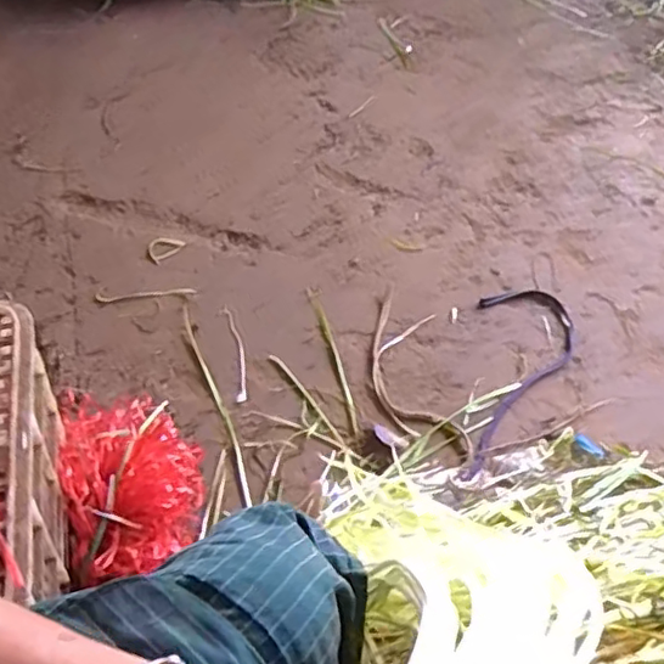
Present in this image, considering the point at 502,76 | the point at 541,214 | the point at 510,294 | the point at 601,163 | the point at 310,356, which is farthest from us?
the point at 502,76

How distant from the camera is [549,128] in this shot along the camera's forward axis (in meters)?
1.478

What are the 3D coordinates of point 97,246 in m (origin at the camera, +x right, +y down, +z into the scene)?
(-0.372, -0.136, 1.123)

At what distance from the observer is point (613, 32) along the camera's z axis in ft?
5.807

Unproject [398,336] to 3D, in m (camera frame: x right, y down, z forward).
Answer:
(0.102, 0.007, 1.086)

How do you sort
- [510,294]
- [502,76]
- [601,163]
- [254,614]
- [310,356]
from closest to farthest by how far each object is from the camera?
[254,614] → [310,356] → [510,294] → [601,163] → [502,76]

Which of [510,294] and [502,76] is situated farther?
[502,76]

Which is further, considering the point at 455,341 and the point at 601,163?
the point at 601,163

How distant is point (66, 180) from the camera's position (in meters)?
1.200

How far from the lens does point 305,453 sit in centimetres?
93.5

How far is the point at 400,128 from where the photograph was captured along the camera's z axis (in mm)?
1417

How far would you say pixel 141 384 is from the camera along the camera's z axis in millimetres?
975

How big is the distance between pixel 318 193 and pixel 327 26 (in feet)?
1.969

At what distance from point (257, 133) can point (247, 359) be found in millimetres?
529

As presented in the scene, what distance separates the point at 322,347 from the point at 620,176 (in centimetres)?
76.6

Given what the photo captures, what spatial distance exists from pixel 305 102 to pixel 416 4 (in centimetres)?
49.3

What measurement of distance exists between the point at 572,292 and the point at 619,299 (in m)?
0.084

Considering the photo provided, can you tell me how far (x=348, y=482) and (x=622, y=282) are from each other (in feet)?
2.116

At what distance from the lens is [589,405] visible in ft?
3.461

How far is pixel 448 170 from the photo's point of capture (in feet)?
4.371

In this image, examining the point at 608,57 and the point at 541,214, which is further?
the point at 608,57

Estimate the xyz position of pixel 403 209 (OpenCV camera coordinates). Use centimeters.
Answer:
(12.6, -21.7, 125.6)

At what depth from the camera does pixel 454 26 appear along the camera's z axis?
5.516 ft
